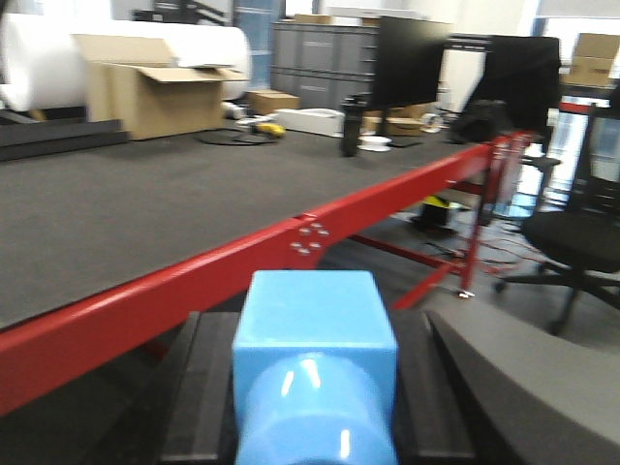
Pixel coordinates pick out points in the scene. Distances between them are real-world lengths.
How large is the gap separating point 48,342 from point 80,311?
5.4 centimetres

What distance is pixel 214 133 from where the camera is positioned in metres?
1.862

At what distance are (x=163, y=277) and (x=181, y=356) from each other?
0.703 meters

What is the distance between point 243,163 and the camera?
4.814ft

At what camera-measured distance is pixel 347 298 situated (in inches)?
4.20

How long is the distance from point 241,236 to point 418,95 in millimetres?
1177

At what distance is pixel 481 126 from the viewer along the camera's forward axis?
1.917m

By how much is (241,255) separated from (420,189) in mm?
763

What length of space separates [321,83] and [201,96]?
0.714m

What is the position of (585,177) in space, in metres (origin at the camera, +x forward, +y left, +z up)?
(2.180, -1.239, 0.178)

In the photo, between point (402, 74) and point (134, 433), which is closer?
point (134, 433)

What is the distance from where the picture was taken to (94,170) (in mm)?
1313

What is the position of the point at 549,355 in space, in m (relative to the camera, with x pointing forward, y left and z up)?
(1.855, -0.917, -0.528)

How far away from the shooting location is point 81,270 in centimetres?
77.2

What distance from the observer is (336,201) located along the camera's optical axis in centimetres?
117.2

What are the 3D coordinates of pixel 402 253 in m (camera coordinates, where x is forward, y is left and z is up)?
(2.349, -0.453, -0.177)

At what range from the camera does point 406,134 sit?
2.019 m

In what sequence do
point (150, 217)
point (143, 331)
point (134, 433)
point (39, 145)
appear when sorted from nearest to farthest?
point (134, 433)
point (143, 331)
point (150, 217)
point (39, 145)

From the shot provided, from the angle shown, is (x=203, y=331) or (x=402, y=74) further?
(x=402, y=74)

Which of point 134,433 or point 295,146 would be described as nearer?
point 134,433

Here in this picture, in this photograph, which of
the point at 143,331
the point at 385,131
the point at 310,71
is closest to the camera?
the point at 143,331

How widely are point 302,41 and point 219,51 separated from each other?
16.97 inches

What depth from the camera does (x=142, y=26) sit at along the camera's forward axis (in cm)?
179.3
